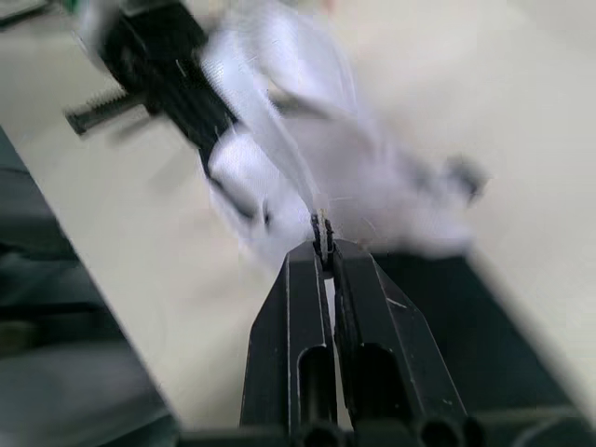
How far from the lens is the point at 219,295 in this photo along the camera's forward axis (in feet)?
0.688

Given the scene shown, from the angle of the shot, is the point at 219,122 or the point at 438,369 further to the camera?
the point at 219,122

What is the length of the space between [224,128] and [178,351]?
0.404 feet

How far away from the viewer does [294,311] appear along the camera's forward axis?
0.068 meters

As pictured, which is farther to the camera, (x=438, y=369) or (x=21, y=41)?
(x=21, y=41)

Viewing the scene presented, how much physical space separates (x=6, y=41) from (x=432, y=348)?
13.69 inches

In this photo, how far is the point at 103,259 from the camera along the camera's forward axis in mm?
214

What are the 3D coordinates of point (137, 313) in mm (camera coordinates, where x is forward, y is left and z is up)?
(205, 93, -50)

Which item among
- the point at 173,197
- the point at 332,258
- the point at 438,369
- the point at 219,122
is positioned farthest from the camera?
the point at 173,197

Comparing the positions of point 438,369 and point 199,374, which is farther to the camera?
point 199,374

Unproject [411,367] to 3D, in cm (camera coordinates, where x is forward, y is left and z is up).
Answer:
(5.9, -1.8, -2.3)

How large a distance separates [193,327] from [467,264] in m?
0.167

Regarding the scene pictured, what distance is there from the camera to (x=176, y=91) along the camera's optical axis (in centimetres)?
17.1

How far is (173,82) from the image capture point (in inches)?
6.83

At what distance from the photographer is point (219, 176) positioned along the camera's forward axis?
0.539 ft

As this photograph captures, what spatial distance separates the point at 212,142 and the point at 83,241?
0.115 meters

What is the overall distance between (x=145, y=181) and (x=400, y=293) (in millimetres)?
201

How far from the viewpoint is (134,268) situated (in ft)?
0.699

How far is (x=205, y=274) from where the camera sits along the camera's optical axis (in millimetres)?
213

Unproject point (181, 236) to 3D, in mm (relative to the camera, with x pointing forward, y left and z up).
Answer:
(220, 72, -6)

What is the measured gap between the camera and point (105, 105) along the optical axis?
204 mm

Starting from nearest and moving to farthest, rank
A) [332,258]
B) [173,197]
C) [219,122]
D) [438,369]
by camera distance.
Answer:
[438,369], [332,258], [219,122], [173,197]

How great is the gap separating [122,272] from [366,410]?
189mm
